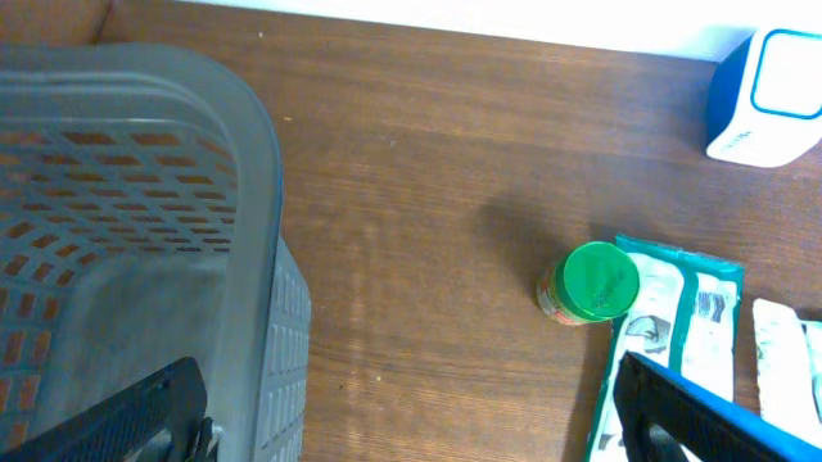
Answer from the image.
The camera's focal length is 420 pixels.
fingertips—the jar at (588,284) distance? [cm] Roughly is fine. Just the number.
30
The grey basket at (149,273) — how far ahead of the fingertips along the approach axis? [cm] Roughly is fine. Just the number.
28
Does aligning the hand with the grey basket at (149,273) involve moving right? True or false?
false
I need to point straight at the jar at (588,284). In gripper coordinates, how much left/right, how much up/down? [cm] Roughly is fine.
right by 15 / down by 12
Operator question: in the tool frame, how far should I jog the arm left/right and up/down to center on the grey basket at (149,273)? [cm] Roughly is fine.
left by 26 / down by 15
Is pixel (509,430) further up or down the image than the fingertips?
down
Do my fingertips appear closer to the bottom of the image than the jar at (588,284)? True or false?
true
